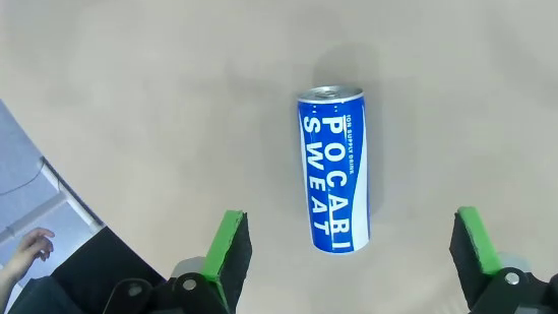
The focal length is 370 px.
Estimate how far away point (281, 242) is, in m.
0.354
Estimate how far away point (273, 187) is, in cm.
33.8
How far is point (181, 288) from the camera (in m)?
0.092
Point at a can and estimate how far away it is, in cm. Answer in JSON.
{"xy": [334, 171], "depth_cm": 26.7}
